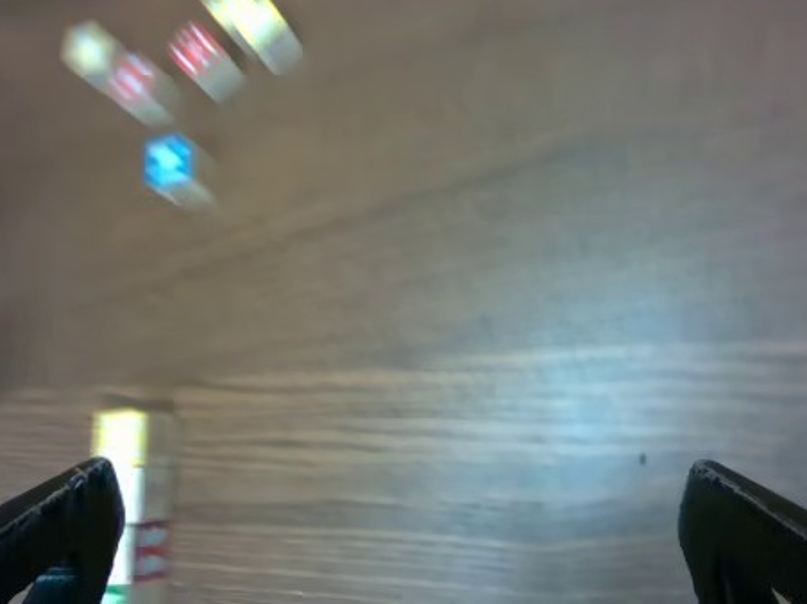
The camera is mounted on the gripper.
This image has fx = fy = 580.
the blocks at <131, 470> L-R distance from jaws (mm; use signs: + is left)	150
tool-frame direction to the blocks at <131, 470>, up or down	down
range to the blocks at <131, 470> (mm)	323
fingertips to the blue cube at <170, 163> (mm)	344
